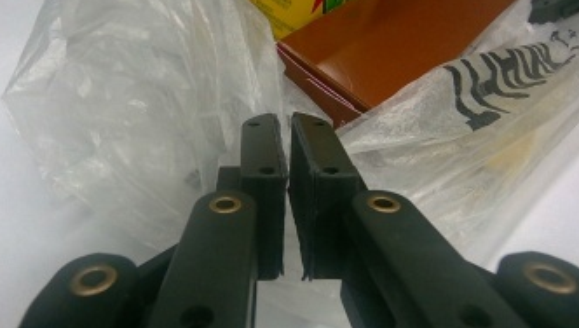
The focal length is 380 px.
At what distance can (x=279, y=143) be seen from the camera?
0.094 metres

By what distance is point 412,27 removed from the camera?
0.158 metres

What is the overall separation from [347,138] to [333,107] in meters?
0.027

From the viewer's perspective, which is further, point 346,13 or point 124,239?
point 346,13

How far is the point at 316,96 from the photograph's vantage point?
132 millimetres

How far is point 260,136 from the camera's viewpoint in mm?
95

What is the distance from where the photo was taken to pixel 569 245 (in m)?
0.183

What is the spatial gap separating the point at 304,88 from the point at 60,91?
3.28 inches

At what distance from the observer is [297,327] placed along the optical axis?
0.131 m

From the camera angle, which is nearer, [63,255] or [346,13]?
[63,255]

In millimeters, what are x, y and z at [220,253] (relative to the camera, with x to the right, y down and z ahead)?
(-11, 15, 61)

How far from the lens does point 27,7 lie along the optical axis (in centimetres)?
19.2

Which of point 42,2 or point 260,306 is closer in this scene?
point 260,306

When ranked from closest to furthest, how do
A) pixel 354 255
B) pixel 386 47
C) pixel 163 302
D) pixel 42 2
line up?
1. pixel 163 302
2. pixel 354 255
3. pixel 386 47
4. pixel 42 2

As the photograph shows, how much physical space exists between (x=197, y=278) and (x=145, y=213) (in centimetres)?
8.3

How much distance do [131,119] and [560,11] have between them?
0.291 metres

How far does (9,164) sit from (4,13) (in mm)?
102

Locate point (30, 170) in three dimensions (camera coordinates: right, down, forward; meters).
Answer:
(-0.102, 0.002, 0.140)

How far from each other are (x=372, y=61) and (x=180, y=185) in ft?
0.269

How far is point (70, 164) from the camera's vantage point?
12.4cm

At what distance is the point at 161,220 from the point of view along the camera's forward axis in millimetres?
130

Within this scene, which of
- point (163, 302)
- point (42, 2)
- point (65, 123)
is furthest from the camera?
point (42, 2)

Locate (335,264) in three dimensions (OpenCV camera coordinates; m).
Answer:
(0.010, 0.022, 0.084)
